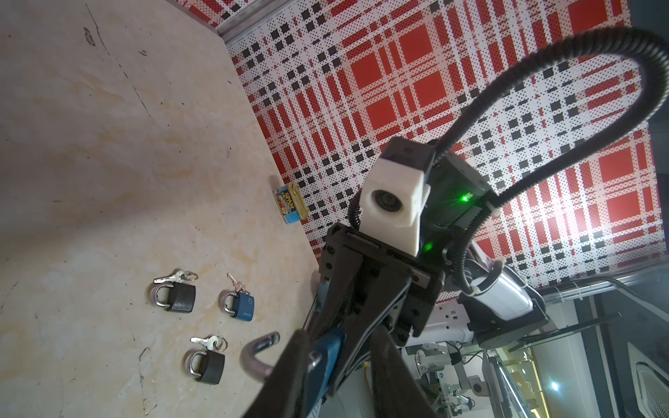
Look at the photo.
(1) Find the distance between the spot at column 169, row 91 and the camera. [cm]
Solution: 39.9cm.
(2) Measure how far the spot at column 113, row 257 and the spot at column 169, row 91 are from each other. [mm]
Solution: 280mm.
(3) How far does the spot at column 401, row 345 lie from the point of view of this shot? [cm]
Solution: 19.4cm.
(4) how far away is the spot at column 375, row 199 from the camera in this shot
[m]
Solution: 0.150m.
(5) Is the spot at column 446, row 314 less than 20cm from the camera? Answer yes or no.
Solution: No.
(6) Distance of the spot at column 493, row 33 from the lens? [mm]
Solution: 595mm.
